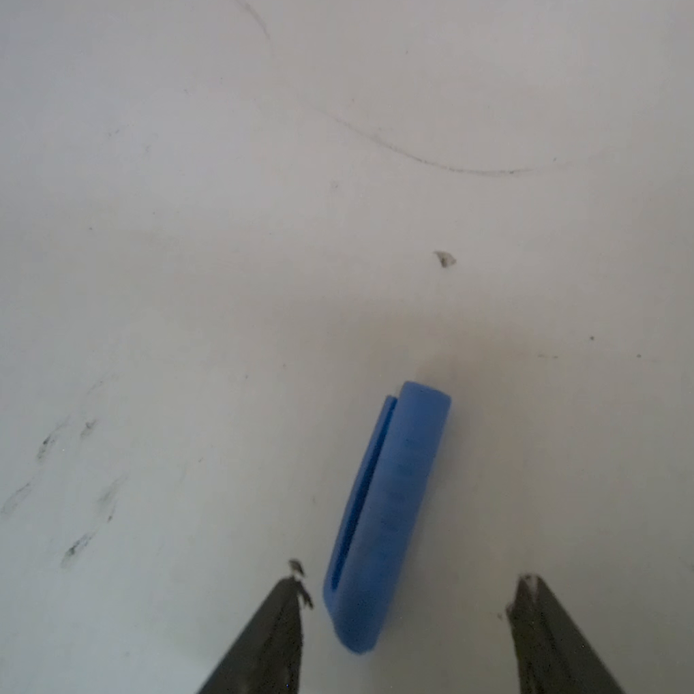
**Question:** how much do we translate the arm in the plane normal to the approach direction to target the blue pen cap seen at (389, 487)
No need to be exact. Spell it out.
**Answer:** zero centimetres to the left, one centimetre up

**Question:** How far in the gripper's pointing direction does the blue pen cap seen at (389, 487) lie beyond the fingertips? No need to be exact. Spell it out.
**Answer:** two centimetres

